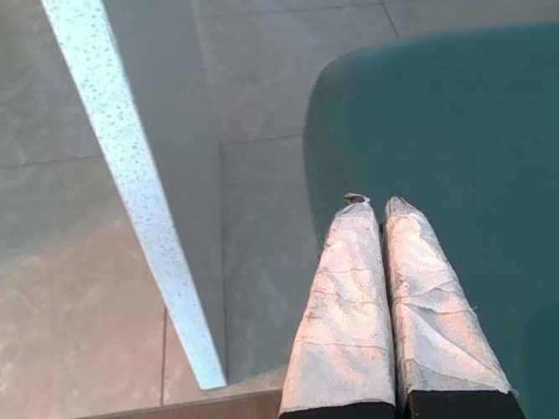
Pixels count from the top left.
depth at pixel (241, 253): 105 centimetres
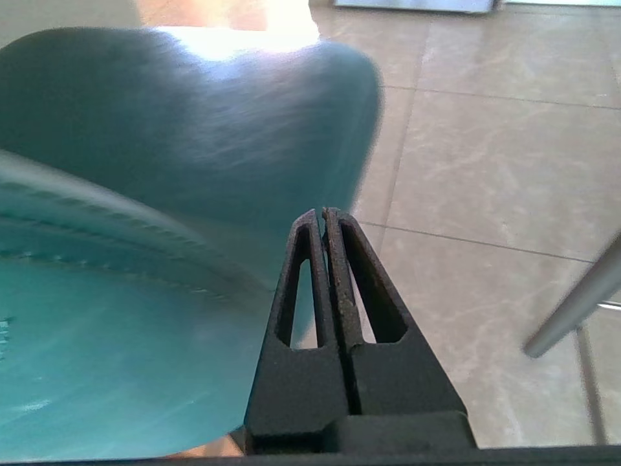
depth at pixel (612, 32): 156 centimetres
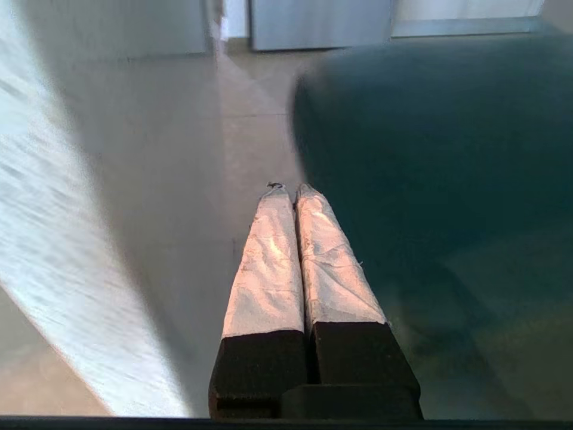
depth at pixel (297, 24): 177 centimetres
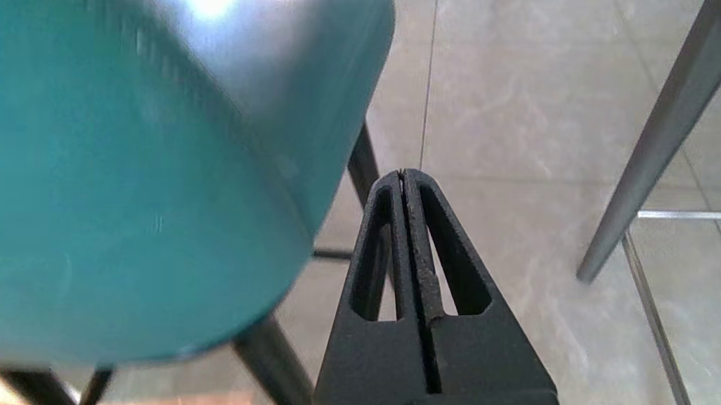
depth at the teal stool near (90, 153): 13 centimetres
